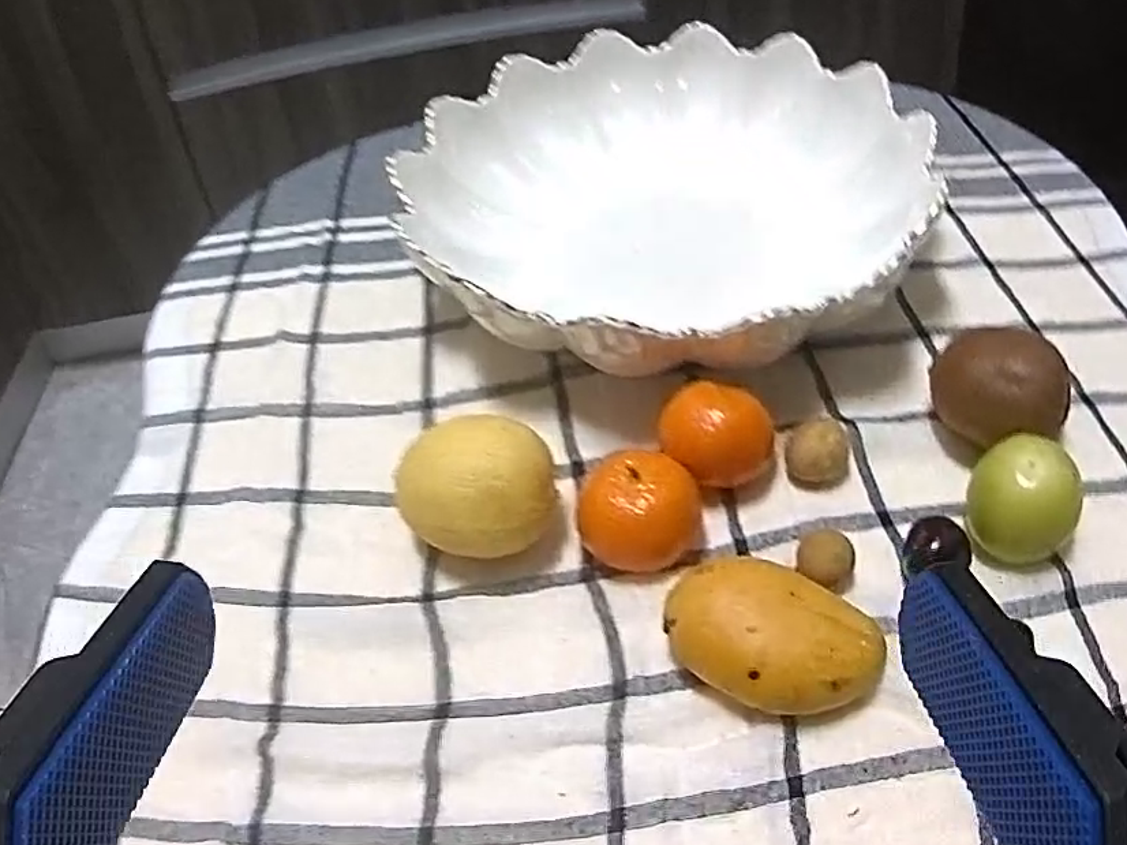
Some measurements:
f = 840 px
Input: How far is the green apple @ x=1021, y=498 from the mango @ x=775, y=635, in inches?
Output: 4.2 inches.
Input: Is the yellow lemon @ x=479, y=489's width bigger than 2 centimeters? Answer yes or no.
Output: Yes.
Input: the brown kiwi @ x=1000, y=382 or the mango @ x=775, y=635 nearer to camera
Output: The mango.
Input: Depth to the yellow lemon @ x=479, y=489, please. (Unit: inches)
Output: 11.5 inches.
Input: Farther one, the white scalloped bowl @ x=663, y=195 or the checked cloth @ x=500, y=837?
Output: The white scalloped bowl.
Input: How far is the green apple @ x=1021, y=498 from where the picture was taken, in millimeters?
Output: 265 millimeters.
